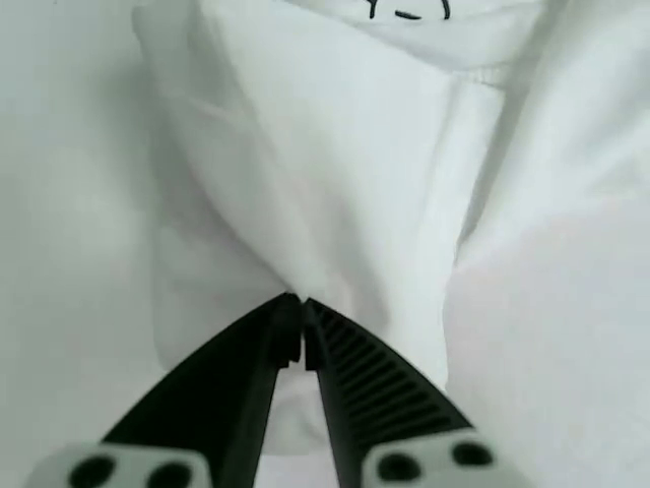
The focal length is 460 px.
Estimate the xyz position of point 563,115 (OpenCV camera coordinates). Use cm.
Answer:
(8.1, -4.4, 15.6)

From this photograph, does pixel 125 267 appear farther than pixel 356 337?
Yes

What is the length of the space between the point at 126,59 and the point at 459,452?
185 millimetres

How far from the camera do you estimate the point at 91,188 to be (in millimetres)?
193

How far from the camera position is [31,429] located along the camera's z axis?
0.210m

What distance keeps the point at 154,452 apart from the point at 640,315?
0.165m

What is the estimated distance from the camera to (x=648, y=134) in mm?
151

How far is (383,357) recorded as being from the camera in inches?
4.11

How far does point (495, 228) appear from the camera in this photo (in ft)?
0.540

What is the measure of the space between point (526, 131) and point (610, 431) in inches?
4.46

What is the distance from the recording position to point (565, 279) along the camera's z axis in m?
0.166

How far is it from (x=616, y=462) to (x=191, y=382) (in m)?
0.162

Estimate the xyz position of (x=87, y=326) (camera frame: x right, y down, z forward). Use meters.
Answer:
(-0.104, 0.036, 0.202)

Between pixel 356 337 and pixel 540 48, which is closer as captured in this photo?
pixel 356 337

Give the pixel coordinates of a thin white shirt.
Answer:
(335, 182)

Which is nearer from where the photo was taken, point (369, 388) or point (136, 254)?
point (369, 388)

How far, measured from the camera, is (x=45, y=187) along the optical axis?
0.196 metres

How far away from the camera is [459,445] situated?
78mm
